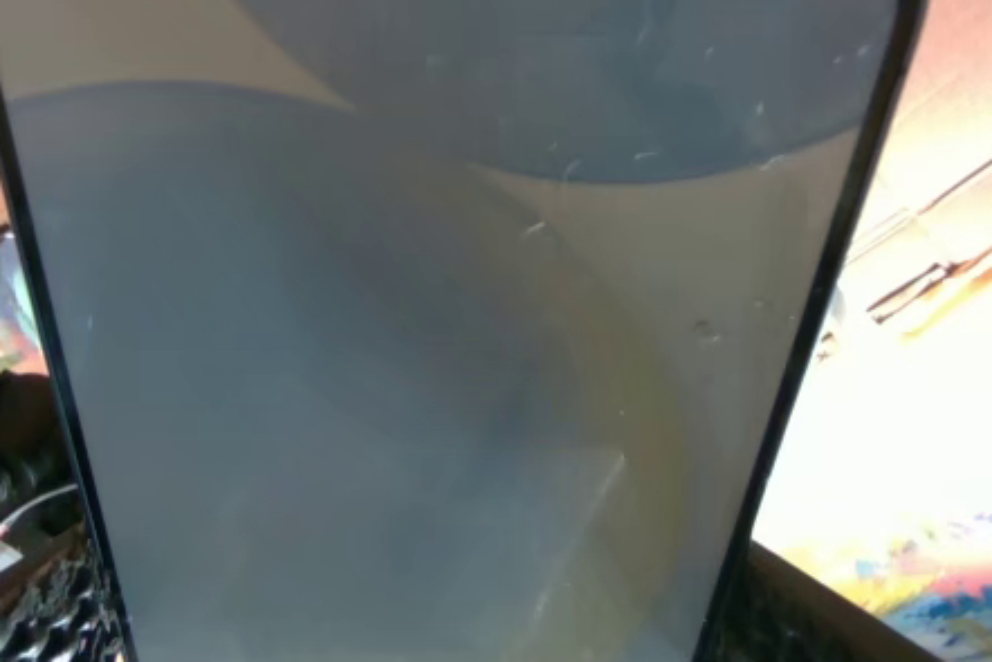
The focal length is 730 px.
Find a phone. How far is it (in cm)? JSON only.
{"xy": [438, 149], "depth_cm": 6.3}
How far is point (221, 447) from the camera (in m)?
0.08
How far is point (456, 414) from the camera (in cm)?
7.5
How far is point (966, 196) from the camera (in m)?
0.86
